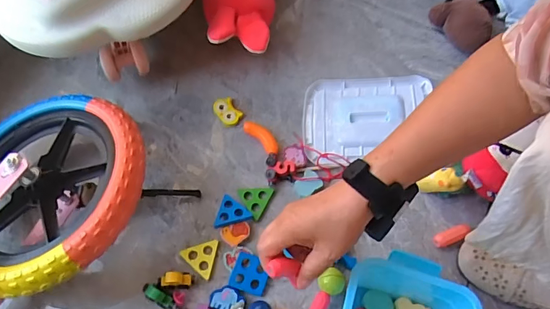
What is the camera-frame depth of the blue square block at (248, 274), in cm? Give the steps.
Opposite edges: (232, 269), (267, 284)
True span across the line of sight ≈ 5.0 cm
Span in pixels = √((267 - 232)² + (284 - 269)²) = 38 px
Focal length ≈ 410 px
Depth = focal length × true span / span in pixels = 410 × 5.0 / 38 = 53.9 cm
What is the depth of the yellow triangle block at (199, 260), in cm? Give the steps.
Opposite edges: (207, 241), (207, 280)
True span across the line of sight ≈ 5.2 cm
Span in pixels = 280 - 241 = 39 px
Depth = focal length × true span / span in pixels = 410 × 5.2 / 39 = 54.7 cm
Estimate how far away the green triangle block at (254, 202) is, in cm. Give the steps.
Opposite edges: (238, 192), (274, 192)
True span across the line of sight ≈ 5.2 cm
Span in pixels = 274 - 238 = 36 px
Depth = focal length × true span / span in pixels = 410 × 5.2 / 36 = 59.2 cm
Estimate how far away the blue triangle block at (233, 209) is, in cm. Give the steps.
Opposite edges: (215, 217), (253, 217)
True span across the line of sight ≈ 5.2 cm
Span in pixels = 253 - 215 = 38 px
Depth = focal length × true span / span in pixels = 410 × 5.2 / 38 = 56.1 cm
